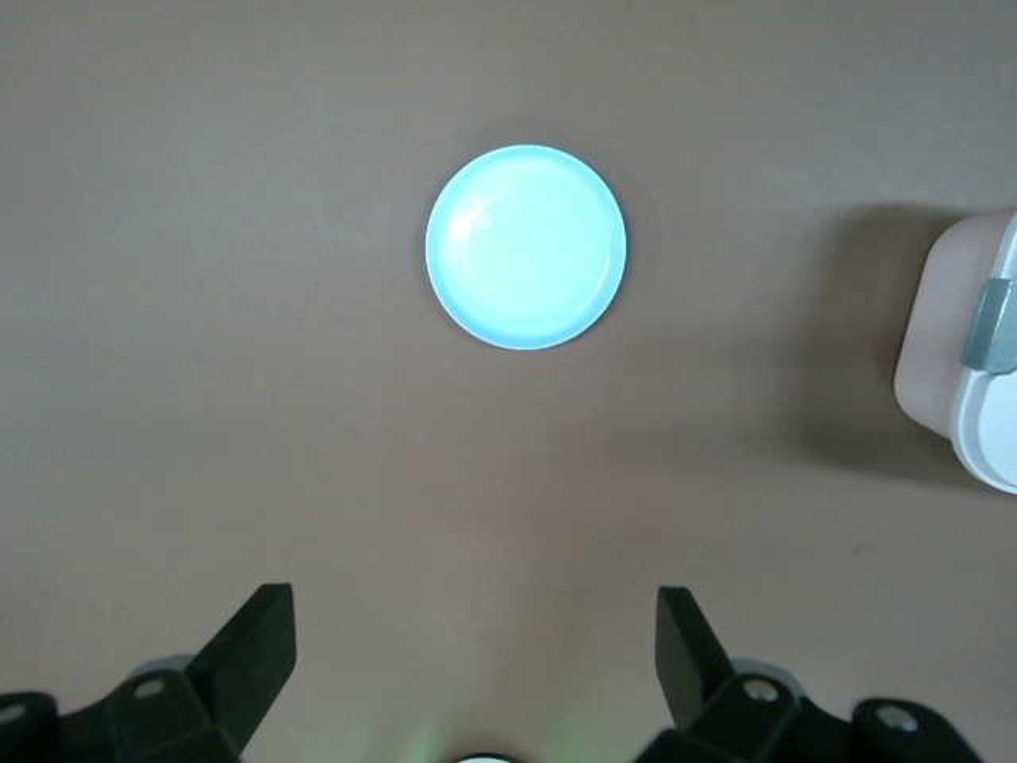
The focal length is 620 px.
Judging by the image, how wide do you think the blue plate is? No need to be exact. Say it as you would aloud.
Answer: Seven inches
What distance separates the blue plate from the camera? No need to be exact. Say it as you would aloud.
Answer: Twenty-three inches
